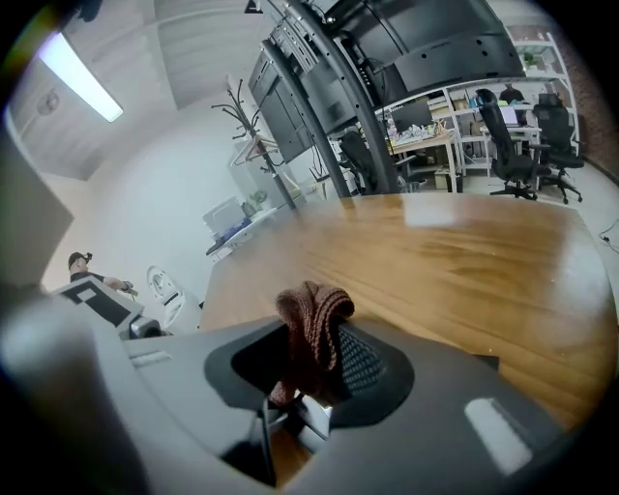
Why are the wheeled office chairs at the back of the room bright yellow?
They aren't yellow; the office chairs at the back are black.
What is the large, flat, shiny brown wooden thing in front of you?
It is a wooden table top.
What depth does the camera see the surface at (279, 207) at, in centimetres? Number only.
169
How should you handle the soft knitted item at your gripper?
Hold it with a gentle but secure grip so that its knit doesn't snag or stretch.
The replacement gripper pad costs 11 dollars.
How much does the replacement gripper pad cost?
11 dollars
